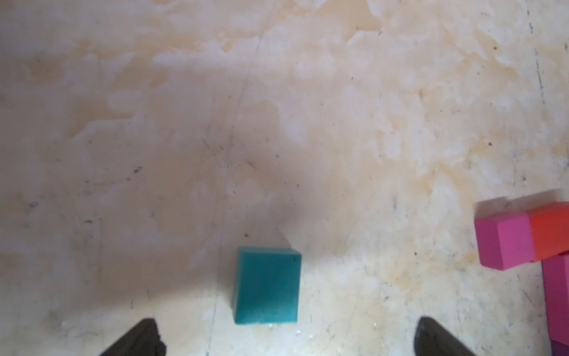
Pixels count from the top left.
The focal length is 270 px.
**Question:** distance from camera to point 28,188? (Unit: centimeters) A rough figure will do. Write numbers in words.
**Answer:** eleven centimetres

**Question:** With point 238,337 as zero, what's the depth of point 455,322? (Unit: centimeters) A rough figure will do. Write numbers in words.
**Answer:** four centimetres

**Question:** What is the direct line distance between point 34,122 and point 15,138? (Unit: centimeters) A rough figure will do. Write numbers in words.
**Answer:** one centimetre

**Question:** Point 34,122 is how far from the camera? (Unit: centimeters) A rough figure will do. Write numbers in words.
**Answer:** eleven centimetres

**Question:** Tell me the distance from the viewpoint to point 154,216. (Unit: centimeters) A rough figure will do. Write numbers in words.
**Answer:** twelve centimetres

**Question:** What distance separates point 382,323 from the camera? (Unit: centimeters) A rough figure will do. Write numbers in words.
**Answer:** sixteen centimetres

